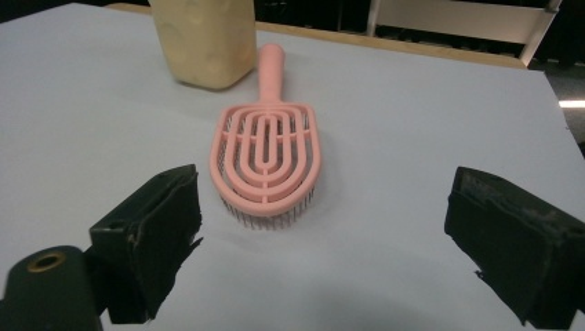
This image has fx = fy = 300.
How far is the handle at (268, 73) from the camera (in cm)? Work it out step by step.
Physical span: about 2.2 cm
Opposite edges: (260, 73), (282, 73)
Span in the image = 282 - 260 = 22 px
Depth = focal length * physical span / span in the image = 300 * 2.2 / 22 = 30.0 cm
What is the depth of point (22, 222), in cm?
19.8
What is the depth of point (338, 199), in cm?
21.3
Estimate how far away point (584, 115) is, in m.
1.36
